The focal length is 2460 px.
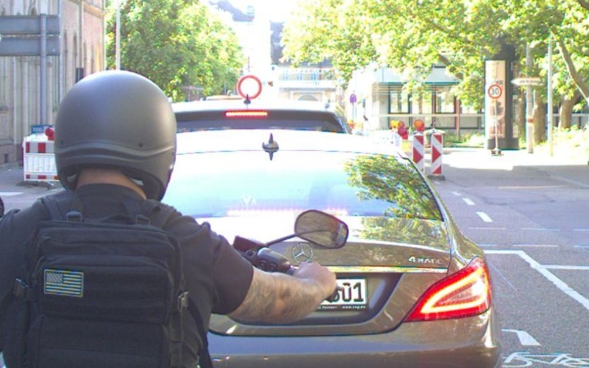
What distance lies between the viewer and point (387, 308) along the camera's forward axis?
964cm

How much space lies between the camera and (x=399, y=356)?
9.46 metres

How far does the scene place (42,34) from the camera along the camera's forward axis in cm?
6481

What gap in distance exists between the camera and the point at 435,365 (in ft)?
31.6

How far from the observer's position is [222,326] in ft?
16.9

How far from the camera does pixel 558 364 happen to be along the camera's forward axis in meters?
15.0
